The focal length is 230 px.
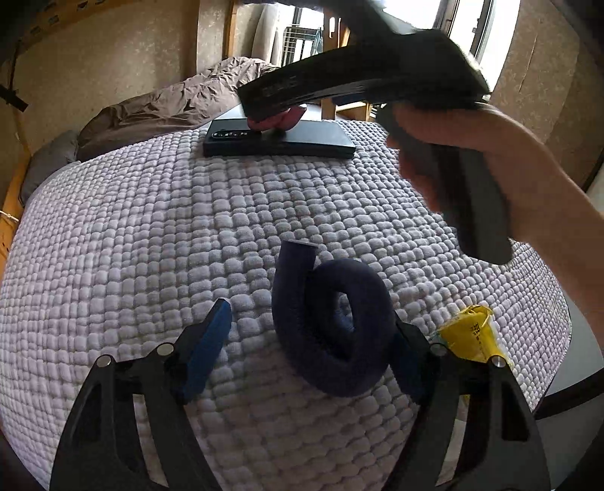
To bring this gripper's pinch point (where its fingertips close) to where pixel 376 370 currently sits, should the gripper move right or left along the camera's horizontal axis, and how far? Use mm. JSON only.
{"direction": "right", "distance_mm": 28}

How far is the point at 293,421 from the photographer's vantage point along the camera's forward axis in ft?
0.237

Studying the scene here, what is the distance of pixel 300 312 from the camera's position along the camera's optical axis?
0.087 m

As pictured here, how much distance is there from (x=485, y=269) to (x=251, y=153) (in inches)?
8.28

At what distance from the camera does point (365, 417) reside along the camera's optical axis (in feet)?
0.248

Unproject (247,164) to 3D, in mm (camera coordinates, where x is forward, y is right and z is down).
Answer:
(167, -40, -63)

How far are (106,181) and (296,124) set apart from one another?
0.183m

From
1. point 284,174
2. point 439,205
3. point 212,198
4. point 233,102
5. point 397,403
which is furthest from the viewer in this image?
point 233,102

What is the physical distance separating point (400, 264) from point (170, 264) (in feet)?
0.420

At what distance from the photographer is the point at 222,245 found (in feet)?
0.389

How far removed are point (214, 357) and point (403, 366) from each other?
0.072 m

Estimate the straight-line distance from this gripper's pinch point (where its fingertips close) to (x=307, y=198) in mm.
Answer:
70

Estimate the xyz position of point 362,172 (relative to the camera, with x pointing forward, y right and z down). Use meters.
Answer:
(0.183, 0.052, -0.062)

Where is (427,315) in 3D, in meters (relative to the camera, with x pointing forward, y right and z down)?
(0.109, 0.069, 0.037)

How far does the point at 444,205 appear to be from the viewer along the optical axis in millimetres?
101

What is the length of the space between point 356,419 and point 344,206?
0.124 meters

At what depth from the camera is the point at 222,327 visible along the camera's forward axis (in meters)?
0.088

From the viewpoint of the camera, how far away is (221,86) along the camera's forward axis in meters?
1.253

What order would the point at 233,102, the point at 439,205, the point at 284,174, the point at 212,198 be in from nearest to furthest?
the point at 439,205, the point at 212,198, the point at 284,174, the point at 233,102

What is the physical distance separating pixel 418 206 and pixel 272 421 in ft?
0.573

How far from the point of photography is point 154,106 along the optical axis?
0.994 meters

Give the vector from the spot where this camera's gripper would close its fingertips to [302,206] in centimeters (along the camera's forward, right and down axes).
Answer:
(1.5, 0.2, -6.0)

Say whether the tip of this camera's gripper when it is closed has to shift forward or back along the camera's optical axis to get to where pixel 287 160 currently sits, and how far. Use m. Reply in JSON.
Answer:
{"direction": "forward", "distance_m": 0.047}

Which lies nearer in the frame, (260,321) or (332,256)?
(260,321)

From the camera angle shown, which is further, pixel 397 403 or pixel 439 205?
pixel 439 205

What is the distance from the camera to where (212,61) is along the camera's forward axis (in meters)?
1.491
